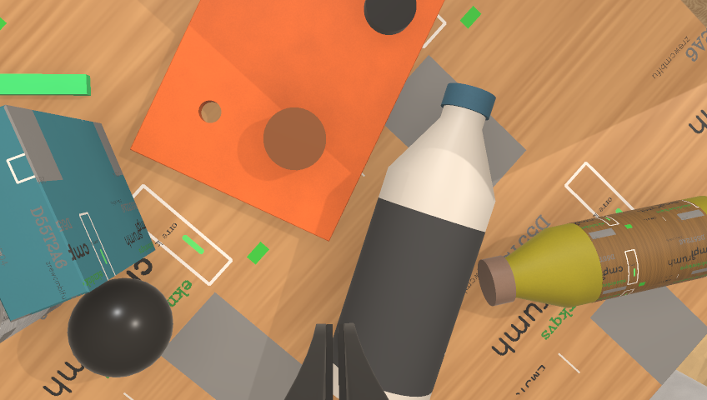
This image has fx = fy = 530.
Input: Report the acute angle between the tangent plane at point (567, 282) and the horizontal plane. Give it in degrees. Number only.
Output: 24
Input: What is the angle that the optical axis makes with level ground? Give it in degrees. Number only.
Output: 82
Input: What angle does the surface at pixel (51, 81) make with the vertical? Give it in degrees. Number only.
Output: 90
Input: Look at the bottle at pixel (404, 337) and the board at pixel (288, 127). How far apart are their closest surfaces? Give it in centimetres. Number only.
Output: 1.6
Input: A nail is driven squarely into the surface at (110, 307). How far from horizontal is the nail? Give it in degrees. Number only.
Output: 53
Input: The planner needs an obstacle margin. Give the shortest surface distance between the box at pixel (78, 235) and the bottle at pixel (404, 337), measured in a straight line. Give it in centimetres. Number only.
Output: 12.1
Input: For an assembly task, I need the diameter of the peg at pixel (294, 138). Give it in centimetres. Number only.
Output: 3.7
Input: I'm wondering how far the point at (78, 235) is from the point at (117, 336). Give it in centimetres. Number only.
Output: 7.3
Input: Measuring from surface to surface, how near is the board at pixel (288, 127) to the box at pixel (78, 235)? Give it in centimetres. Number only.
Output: 1.2
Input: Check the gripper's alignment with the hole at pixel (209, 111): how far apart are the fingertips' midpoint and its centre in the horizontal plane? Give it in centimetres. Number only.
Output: 8.9
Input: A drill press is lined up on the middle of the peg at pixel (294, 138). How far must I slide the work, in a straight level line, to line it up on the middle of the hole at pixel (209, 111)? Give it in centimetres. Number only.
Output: 5.5
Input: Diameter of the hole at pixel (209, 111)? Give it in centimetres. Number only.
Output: 1.4
